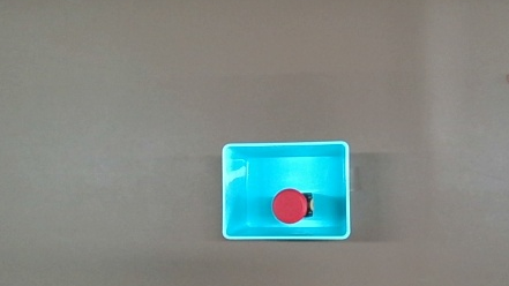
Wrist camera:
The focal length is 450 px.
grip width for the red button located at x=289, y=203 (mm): 38
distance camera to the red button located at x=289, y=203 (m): 0.49
